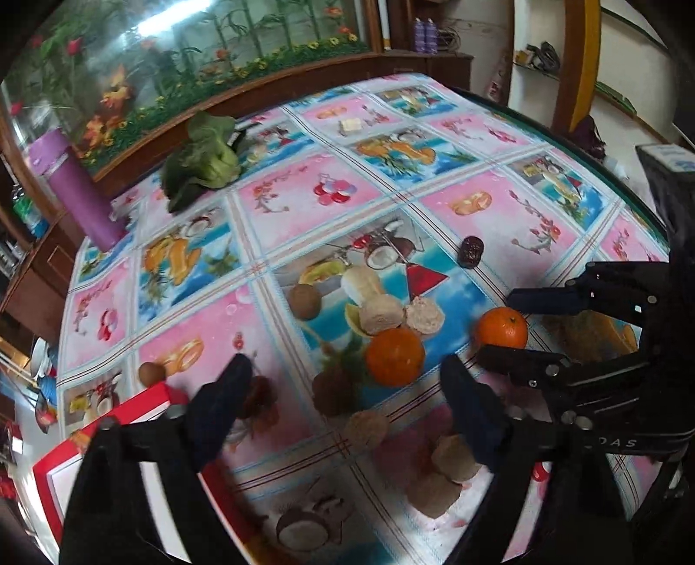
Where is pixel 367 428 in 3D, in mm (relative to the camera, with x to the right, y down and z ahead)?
(12, 73, 124)

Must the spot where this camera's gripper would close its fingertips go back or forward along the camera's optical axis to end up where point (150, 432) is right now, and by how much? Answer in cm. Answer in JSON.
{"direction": "back", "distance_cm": 7.1}

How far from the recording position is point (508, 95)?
0.886 m

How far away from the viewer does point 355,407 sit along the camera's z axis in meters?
0.144

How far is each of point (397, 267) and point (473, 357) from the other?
8.4cm

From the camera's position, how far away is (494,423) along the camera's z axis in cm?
6.6

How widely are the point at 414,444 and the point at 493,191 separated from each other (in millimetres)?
241

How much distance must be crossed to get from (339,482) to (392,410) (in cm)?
5.2

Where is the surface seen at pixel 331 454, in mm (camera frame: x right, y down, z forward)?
(-8, 95, 130)

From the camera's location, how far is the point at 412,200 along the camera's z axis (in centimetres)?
23.3

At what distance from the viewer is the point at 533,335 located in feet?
0.487

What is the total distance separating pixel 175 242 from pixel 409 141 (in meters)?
0.312

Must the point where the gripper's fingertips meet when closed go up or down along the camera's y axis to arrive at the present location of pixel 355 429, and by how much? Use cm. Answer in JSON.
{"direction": "down", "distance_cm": 4.0}

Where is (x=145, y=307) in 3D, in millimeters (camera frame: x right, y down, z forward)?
(-194, 20, 208)

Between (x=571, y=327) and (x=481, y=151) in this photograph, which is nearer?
(x=571, y=327)

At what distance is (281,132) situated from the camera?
36.1cm

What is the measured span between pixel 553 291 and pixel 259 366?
0.647 ft

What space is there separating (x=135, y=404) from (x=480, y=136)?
1.577 feet

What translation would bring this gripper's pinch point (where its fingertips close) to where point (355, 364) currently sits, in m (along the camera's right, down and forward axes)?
(0.007, 0.013, 0.029)

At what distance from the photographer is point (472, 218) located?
0.213 meters

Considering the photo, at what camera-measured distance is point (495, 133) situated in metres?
0.310

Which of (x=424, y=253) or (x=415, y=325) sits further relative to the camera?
(x=424, y=253)

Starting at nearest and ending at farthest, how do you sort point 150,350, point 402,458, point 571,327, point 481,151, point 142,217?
point 402,458 → point 571,327 → point 150,350 → point 481,151 → point 142,217

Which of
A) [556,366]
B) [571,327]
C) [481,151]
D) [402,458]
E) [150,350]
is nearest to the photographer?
[556,366]

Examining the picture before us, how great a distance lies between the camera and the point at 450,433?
12.7 centimetres

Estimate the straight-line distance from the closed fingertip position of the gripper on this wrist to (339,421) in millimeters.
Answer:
44

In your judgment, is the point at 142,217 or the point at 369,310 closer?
the point at 369,310
